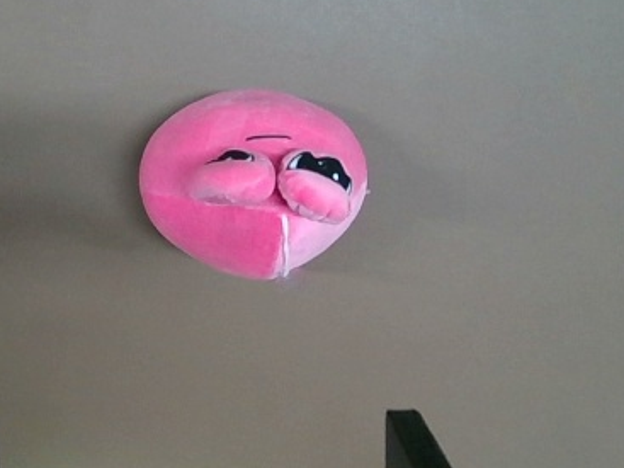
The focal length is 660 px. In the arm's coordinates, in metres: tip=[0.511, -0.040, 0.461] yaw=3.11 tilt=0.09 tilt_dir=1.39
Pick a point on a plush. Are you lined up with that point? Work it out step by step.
Plush: at (252, 172)
Spot straight below the gripper: (219, 192)
Error right in the picture ≈ 0.022 m
Error up in the picture ≈ 0.013 m
Picture right, in the arm's axes = (cos(yaw), sin(yaw)) = (cos(3.11), sin(3.11)) = (-1.000, 0.032)
Picture up, in the arm's axes = (-sin(yaw), cos(yaw)) = (-0.032, -1.000)
Move = error right * picture right + error up * picture up = 0.022 * (-1.000, 0.032) + 0.013 * (-0.032, -1.000) = (-0.022, -0.012) m
Target = tip + move = (0.511, -0.040) + (-0.022, -0.012) = (0.489, -0.052) m
Distance to move = sqrt((-0.022)^2 + (-0.012)^2) = 0.025 m
Lined up (within 0.02 m)? 0.025 >= 0.02, so no
